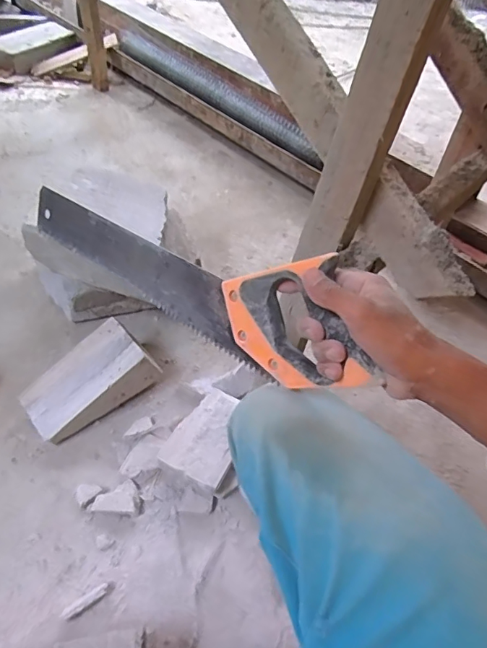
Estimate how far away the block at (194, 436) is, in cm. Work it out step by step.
Edges: (227, 394), (181, 487)
Real span ≈ 16.1 cm
Span in pixels = √((227 − 181)² + (487 − 394)²) = 104 px
Focal length ≈ 490 px
Depth = focal length × real span ÷ span in pixels = 490 × 16.1 ÷ 104 = 75.9 cm
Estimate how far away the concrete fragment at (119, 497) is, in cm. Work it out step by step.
Edges: (88, 506), (141, 506)
Real span ≈ 7.6 cm
Span in pixels = 141 − 88 = 53 px
Depth = focal length × real span ÷ span in pixels = 490 × 7.6 ÷ 53 = 70.3 cm
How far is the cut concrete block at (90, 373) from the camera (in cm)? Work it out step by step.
Edges: (38, 434), (141, 346)
Real span ≈ 21.8 cm
Span in pixels = √((141 − 38)² + (434 − 346)²) = 135 px
Depth = focal length × real span ÷ span in pixels = 490 × 21.8 ÷ 135 = 79.1 cm
